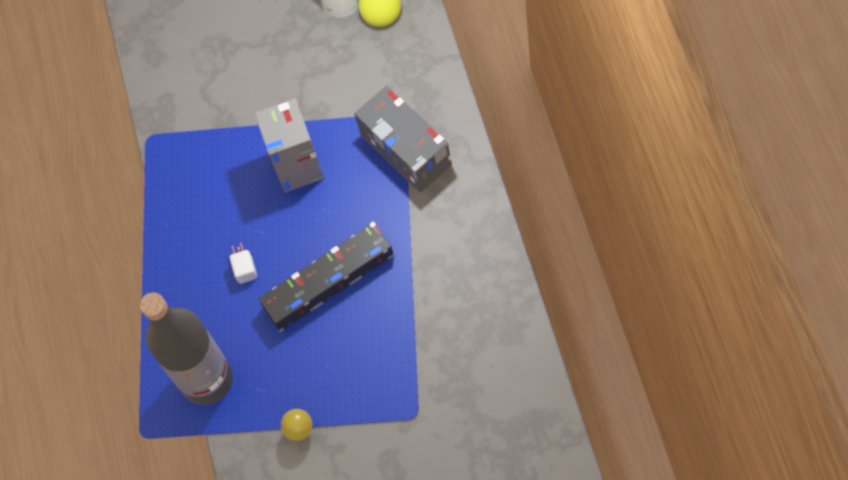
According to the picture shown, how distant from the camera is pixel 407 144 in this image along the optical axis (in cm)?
227.6

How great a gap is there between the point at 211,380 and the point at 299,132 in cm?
36.4

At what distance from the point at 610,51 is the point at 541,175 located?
0.931 meters

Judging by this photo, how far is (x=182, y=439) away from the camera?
9.995 ft

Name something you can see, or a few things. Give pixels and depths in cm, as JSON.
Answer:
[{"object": "box", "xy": [326, 276], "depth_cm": 225.1}, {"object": "ball", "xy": [296, 424], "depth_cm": 216.7}]

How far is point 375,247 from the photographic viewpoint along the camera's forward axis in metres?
2.261

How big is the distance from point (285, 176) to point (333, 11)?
0.297m

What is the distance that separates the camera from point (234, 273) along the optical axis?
2.277m

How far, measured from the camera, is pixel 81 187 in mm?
3274

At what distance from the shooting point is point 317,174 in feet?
7.652

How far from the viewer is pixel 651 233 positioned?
238.0 centimetres

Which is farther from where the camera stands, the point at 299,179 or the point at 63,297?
the point at 63,297

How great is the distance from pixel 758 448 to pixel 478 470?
37.4 centimetres

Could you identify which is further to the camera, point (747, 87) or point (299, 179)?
point (747, 87)

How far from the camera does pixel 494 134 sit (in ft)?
10.596

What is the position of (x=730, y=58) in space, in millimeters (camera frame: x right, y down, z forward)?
(617, -366, 3244)

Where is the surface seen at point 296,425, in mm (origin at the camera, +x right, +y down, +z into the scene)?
(-172, 250, 2167)

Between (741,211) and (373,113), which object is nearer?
(741,211)
